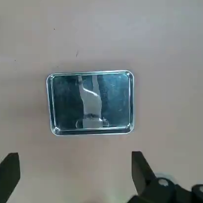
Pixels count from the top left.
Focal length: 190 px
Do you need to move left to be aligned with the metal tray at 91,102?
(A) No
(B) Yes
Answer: (A) No
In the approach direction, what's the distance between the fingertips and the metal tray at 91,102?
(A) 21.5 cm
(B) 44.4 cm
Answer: (B) 44.4 cm
